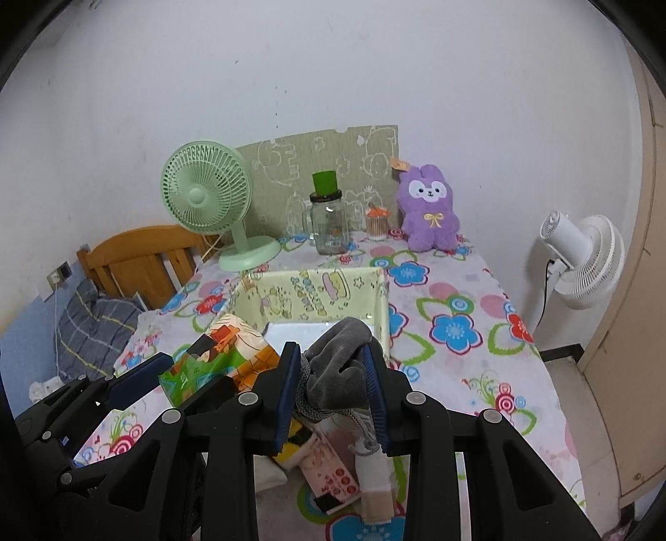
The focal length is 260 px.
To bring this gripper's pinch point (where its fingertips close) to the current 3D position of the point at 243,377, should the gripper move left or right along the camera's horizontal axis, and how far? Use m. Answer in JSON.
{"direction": "left", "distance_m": 0.049}

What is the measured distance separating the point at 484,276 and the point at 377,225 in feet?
0.919

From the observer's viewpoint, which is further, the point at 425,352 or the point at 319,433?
the point at 425,352

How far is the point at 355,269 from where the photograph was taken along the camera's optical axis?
33.0 centimetres

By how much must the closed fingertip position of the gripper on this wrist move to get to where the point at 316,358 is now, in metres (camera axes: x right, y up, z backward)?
(-0.009, -0.003, -0.003)

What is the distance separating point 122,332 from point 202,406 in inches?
38.44

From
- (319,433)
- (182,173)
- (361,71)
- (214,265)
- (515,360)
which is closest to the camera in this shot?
(319,433)

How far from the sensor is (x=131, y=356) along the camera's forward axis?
14.69 inches

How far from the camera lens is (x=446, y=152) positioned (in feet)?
1.794

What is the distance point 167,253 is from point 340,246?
0.643 meters

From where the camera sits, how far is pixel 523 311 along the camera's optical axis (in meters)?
0.774

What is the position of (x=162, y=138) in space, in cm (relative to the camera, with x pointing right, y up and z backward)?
(-53.4, 46.2, -58.1)

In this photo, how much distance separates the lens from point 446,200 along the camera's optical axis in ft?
1.713

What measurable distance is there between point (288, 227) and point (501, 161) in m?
0.643

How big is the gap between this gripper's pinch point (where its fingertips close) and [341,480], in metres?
0.160

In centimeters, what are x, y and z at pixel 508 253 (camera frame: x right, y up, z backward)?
(56.0, 9.9, -66.8)

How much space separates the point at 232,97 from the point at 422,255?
642 millimetres

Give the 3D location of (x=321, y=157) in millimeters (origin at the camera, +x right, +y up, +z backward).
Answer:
(-24, 327, -603)

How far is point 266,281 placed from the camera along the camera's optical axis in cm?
35.5

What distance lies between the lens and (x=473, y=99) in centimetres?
44.8

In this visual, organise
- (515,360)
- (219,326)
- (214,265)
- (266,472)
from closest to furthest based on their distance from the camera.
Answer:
(219,326) < (266,472) < (515,360) < (214,265)

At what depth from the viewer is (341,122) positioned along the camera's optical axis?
0.544m

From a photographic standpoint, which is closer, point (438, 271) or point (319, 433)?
point (319, 433)

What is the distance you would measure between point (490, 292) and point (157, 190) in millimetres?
975

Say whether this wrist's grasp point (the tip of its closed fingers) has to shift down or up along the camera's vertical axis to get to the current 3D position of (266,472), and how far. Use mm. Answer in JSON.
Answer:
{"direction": "down", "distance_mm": 136}

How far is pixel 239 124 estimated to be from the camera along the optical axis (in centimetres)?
56.2

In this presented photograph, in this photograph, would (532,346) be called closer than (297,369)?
No
